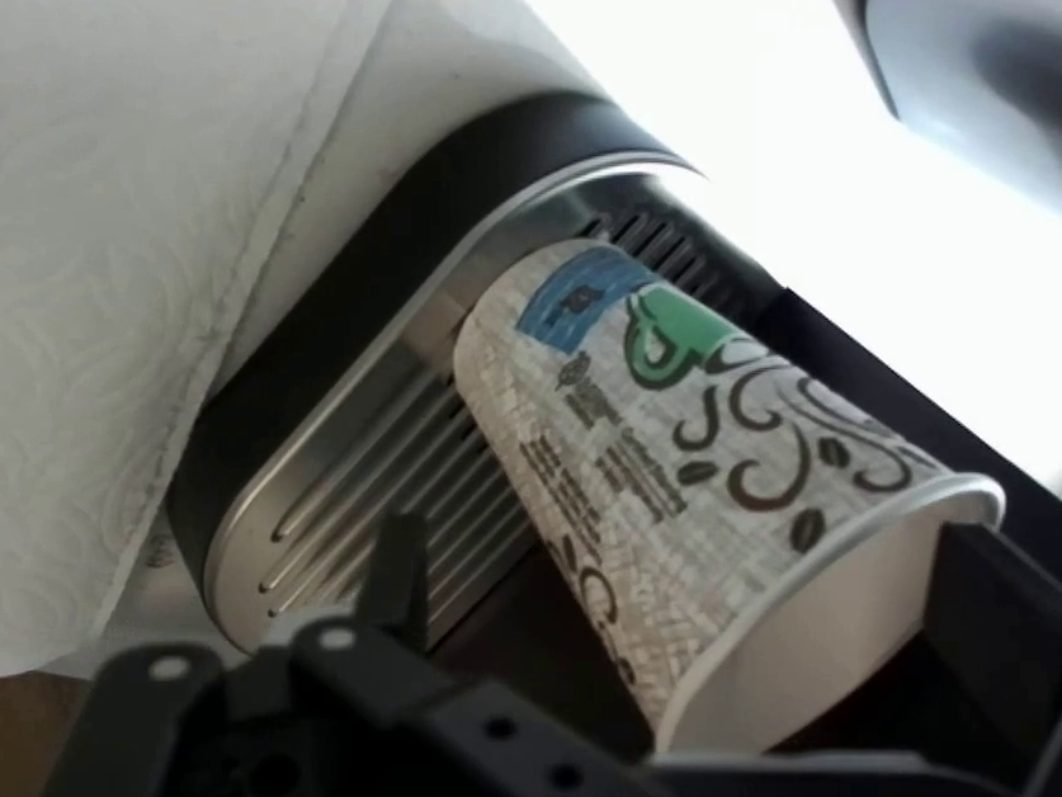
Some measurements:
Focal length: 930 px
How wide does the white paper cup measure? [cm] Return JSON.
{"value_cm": 7.0}

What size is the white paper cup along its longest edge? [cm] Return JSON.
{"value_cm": 12.2}

